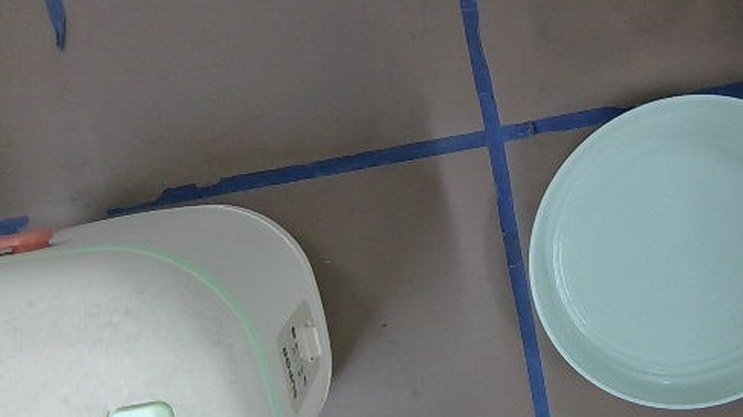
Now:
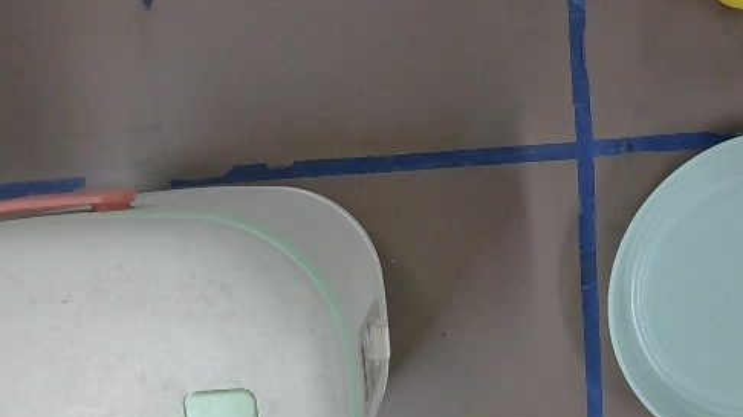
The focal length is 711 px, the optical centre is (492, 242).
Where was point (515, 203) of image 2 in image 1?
[435, 195]
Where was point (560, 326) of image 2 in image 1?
[493, 305]
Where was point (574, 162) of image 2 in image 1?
[485, 150]
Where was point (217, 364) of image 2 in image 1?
[132, 381]
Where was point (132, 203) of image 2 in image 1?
[49, 241]
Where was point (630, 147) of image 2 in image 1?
[536, 129]
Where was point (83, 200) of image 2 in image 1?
[8, 243]
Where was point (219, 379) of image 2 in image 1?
[136, 395]
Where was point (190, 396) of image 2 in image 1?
[112, 413]
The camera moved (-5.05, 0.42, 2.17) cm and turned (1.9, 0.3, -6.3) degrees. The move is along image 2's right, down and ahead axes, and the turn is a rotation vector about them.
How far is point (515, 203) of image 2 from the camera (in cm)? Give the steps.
Match in image 1: (435, 195)
Lens distortion: small
Without the rotation = (435, 195) rotated by (-1.9, -0.3, 6.3) degrees = (436, 212)
Shift in x = 436 − 515 = -79 px
Pixels from centre = 436 − 492 = -56 px
Depth = (focal length × move right − pixels from centre × move ahead) ÷ shift = (711 × (-5.05) − (-56) × 2.17) ÷ (-79) = (-3590.55 − (-121.52)) ÷ (-79) = -3469.03 ÷ (-79) = 43.9 cm
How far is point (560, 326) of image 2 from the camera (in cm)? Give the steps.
Match in image 1: (493, 305)
Lens distortion: small
Without the rotation = (493, 305) rotated by (-1.9, -0.3, 6.3) degrees = (481, 328)
Shift in x = 481 − 560 = -79 px
Pixels from centre = 481 − 492 = -11 px
Depth = (focal length × move right − pixels from centre × move ahead) ÷ shift = (711 × (-5.05) − (-11) × 2.17) ÷ (-79) = (-3590.55 − (-23.87)) ÷ (-79) = -3566.68 ÷ (-79) = 45.1 cm
